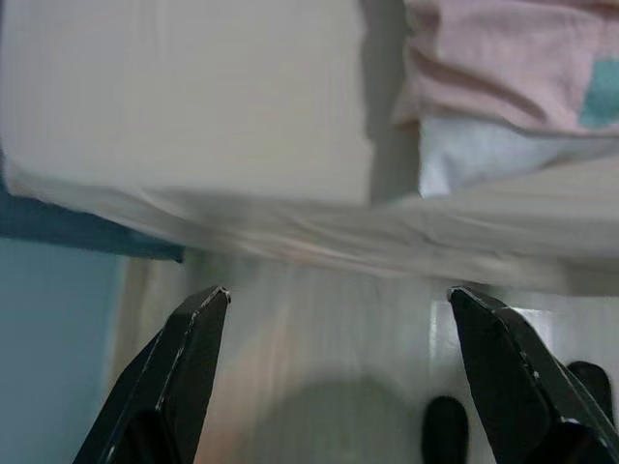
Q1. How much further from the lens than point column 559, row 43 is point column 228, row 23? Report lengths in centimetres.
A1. by 6.5 cm

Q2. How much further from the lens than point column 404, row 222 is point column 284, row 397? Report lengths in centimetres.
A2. by 47.5 cm

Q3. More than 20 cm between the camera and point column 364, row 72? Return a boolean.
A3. True

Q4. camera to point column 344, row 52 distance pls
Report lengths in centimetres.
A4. Point column 344, row 52 sits about 27.0 cm away.

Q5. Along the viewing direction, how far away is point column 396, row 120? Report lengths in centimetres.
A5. Point column 396, row 120 sits about 25.7 cm away.

